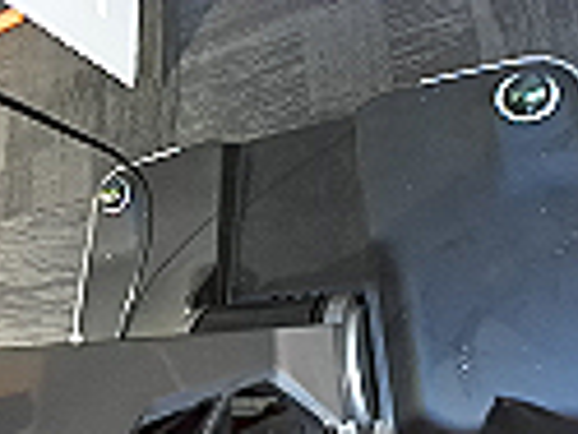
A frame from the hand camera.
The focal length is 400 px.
From where the camera stands, is point (261, 182) or point (141, 394) closer? Return JSON.
Answer:
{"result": "point (141, 394)"}
Please give distance of point (515, 136) from point (469, 219). [centimeters] Return JSON.
Answer:
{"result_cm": 9.8}
I'd like the distance from the camera to point (469, 219). [centimeters] Return JSON.
Answer:
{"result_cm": 40.2}
Point (238, 186) is how far from the camera in centimeters? Return JSON.
Answer:
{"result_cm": 56.5}
